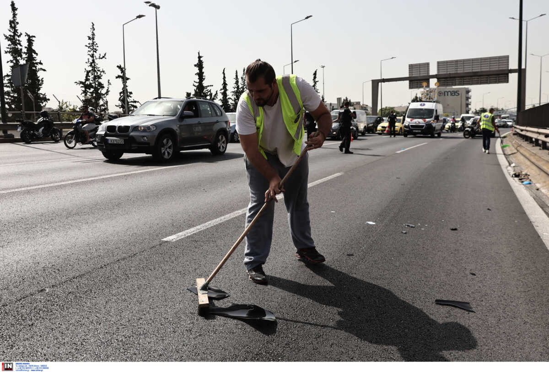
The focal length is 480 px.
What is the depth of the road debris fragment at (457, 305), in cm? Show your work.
Edge pixels: (434, 301), (474, 311)
Physical size ~ 28.2 cm
Size in pixels = sqrt((474 - 434)**2 + (311 - 301)**2) = 41 px
Distance = focal length * physical size / size in pixels = 480 * 28.2 / 41 = 330.1 cm
